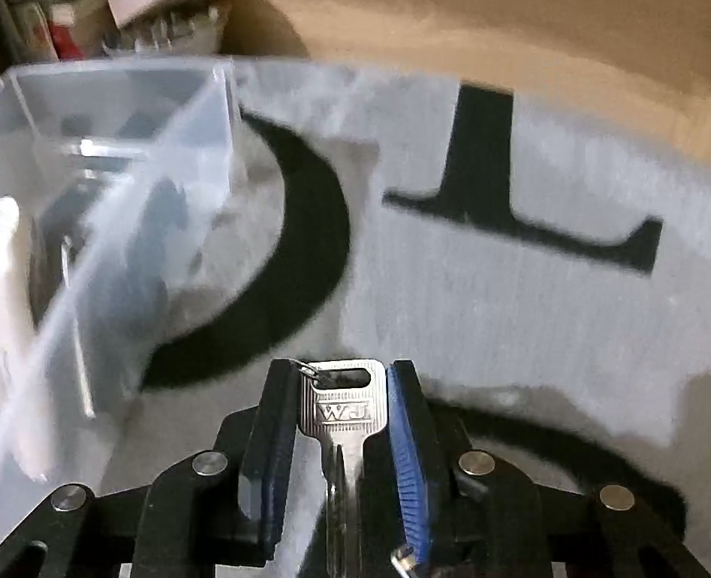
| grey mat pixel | 537,292 |
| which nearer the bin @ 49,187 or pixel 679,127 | The bin @ 49,187. |
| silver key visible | Yes. |
